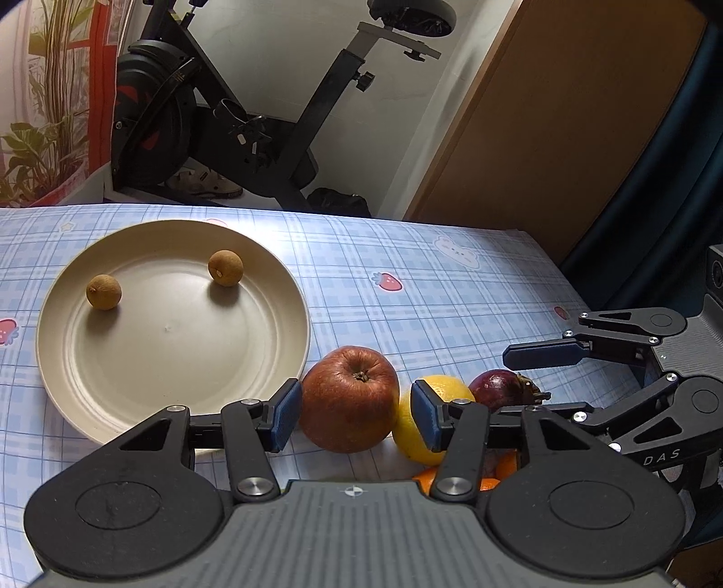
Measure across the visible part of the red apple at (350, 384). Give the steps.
Actual size ≈ 6.2 cm
Endpoints: (346, 453), (353, 346)
Size in the image = √((353 - 346)² + (453 - 346)²) = 107 px
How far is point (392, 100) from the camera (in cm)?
95.5
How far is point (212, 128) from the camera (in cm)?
81.8
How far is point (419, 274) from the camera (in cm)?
35.2
